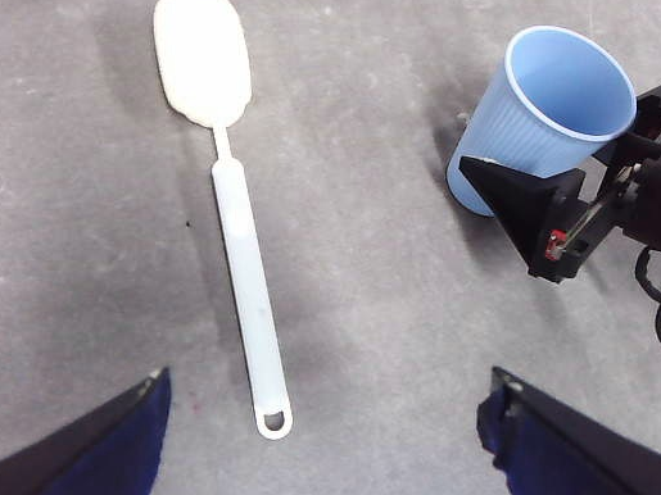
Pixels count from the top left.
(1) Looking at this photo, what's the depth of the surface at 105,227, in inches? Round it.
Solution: 13 in
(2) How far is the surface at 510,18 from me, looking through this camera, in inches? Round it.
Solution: 21 in
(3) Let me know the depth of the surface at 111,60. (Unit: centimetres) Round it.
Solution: 39 cm
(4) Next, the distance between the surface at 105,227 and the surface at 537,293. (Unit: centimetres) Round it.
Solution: 28 cm
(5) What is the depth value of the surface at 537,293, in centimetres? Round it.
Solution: 40 cm
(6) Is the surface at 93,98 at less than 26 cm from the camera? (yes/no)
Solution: no
